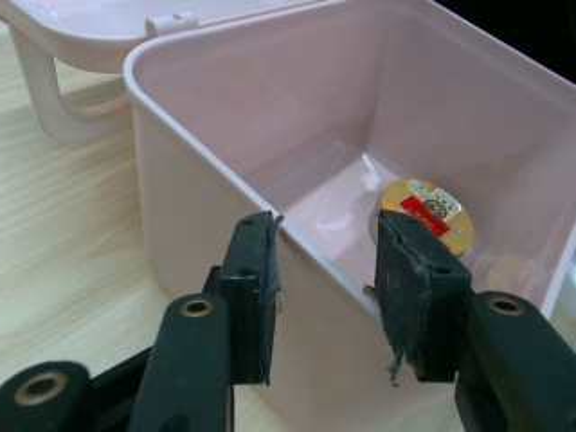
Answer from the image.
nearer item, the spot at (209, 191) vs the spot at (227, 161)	spot at (209, 191)
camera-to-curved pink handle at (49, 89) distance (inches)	9
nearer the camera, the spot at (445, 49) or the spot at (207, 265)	spot at (207, 265)
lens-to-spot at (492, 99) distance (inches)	10
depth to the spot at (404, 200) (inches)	11
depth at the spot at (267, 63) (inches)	8
